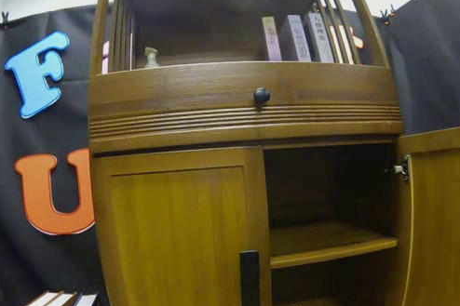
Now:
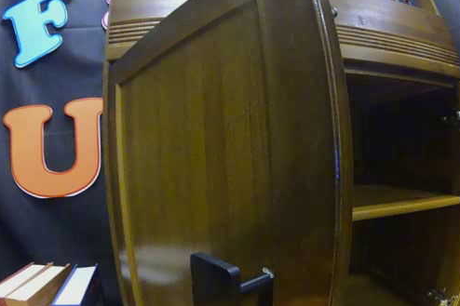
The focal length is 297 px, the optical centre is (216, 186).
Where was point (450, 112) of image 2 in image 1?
[389, 164]
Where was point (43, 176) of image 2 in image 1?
[52, 216]
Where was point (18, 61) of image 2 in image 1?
[23, 113]
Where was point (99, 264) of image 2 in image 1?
[99, 292]
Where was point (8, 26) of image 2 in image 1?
[11, 76]
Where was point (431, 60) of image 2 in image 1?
[367, 122]
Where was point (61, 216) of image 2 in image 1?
[70, 250]
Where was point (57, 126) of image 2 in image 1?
[61, 173]
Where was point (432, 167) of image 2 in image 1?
[378, 211]
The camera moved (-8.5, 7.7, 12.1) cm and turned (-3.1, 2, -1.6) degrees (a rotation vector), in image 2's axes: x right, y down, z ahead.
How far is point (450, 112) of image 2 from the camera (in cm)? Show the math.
Match in image 1: (389, 164)
Lens distortion: too large to triangulate
Depth ≈ 37.5 cm
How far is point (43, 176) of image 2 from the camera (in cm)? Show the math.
Match in image 1: (52, 216)
Lens distortion: too large to triangulate
Depth ≈ 71.8 cm
